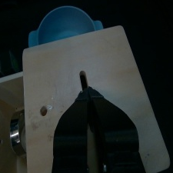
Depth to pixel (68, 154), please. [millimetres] ~71 millimetres
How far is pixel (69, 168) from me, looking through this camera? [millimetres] ~67 millimetres
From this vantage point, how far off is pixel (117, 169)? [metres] ~0.066 metres
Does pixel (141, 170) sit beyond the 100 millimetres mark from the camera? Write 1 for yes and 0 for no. 0
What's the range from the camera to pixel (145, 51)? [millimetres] ~396 millimetres
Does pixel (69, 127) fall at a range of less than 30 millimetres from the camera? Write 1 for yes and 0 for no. 0
